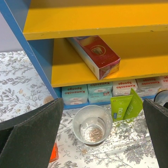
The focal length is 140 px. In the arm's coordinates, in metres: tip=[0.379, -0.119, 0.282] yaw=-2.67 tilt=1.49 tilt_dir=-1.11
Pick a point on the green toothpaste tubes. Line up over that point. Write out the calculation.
Green toothpaste tubes: pixel (126, 106)
Spot straight below the gripper: (99, 143)
Error right in the picture: about 0.058 m
Error up in the picture: about 0.066 m
Picture right, in the arm's axes = (cos(yaw), sin(yaw)) = (cos(-2.67), sin(-2.67)) = (-0.891, -0.454)
Picture up, in the arm's axes = (-sin(yaw), cos(yaw)) = (0.454, -0.891)
Move = error right * picture right + error up * picture up = 0.058 * (-0.891, -0.454) + 0.066 * (0.454, -0.891) = (-0.022, -0.085) m
Goal = tip + move = (0.379, -0.119) + (-0.022, -0.085) = (0.357, -0.204) m
Length of the move = sqrt((-0.022)^2 + (-0.085)^2) = 0.088 m
Lined up already (within 0.02 m)? 0.088 >= 0.02, so no
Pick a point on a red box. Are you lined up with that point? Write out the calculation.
Red box: pixel (95, 52)
Spot straight below the gripper: (99, 143)
Error right in the picture: about -0.015 m
Error up in the picture: about 0.157 m
Picture right, in the arm's axes = (cos(yaw), sin(yaw)) = (cos(-2.67), sin(-2.67)) = (-0.891, -0.454)
Picture up, in the arm's axes = (-sin(yaw), cos(yaw)) = (0.454, -0.891)
Move = error right * picture right + error up * picture up = -0.015 * (-0.891, -0.454) + 0.157 * (0.454, -0.891) = (0.085, -0.133) m
Goal = tip + move = (0.379, -0.119) + (0.085, -0.133) = (0.464, -0.252) m
Length of the move = sqrt(0.085^2 + (-0.133)^2) = 0.158 m
Lined up (within 0.02 m)? 0.158 >= 0.02, so no
